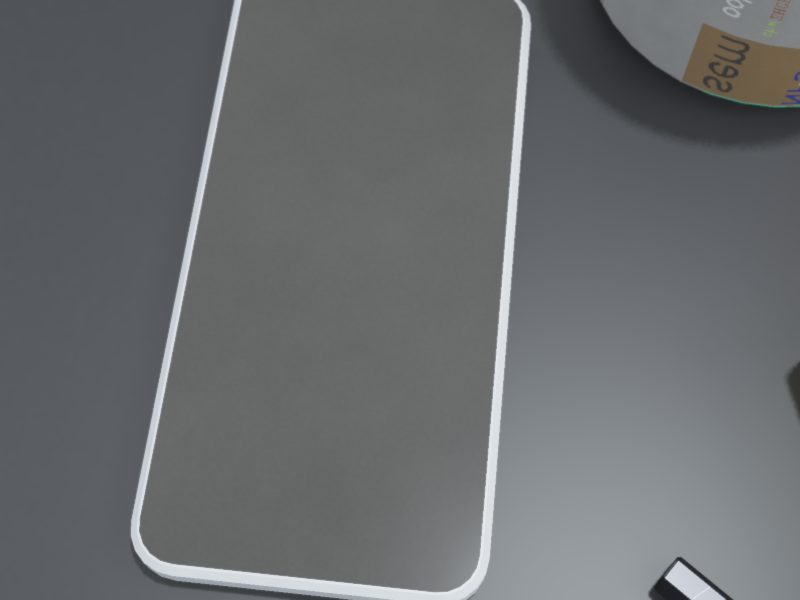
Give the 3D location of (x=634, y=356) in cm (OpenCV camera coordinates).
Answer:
(5.2, 1.3, 27.0)

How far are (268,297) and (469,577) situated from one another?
0.075m

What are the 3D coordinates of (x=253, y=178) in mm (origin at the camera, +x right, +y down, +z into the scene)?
(-34, -28, 279)

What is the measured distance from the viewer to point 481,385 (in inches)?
10.19

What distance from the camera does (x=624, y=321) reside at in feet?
0.898

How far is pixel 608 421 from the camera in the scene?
0.264 m

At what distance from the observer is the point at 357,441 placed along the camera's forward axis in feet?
0.833

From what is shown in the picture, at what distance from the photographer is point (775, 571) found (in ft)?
0.823

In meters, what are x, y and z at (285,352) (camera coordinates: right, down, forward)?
(-0.025, 0.011, 0.262)

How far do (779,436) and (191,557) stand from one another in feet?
0.417

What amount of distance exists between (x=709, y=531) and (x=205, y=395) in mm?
110

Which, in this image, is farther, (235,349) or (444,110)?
(444,110)

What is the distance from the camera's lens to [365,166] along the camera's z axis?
0.281m

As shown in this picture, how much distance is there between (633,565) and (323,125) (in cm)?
12.1

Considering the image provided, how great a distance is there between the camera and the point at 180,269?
0.916 ft

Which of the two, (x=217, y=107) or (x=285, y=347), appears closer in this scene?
(x=285, y=347)

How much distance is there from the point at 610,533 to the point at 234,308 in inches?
3.69

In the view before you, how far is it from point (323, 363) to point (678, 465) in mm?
79

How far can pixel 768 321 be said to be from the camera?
0.274 m

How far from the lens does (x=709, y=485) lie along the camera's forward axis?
25.8 centimetres
